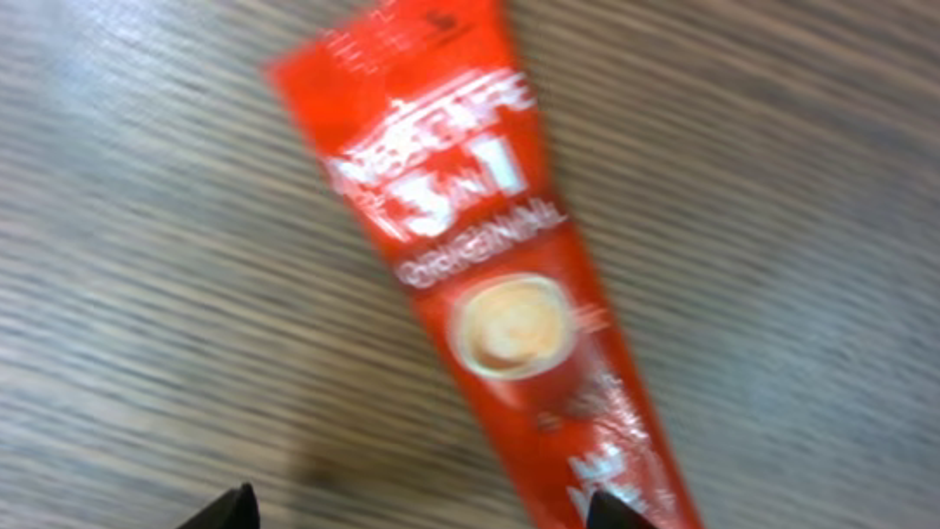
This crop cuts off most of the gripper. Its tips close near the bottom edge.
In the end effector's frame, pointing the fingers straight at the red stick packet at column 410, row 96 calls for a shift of 0.002 m left and 0.065 m up.
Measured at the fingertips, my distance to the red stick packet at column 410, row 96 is 0.068 m.
